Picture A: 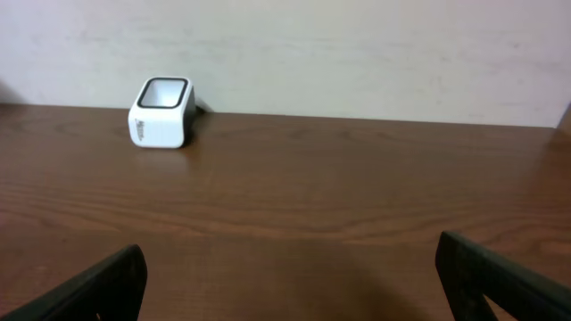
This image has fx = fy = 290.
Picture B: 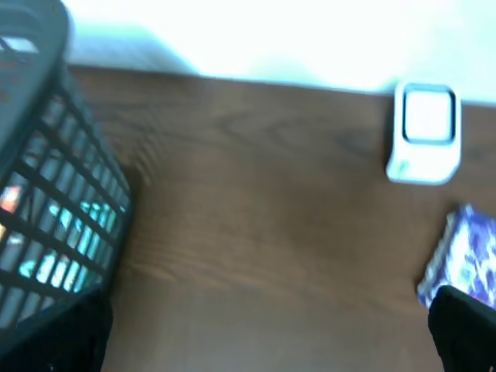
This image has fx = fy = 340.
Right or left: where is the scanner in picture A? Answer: left
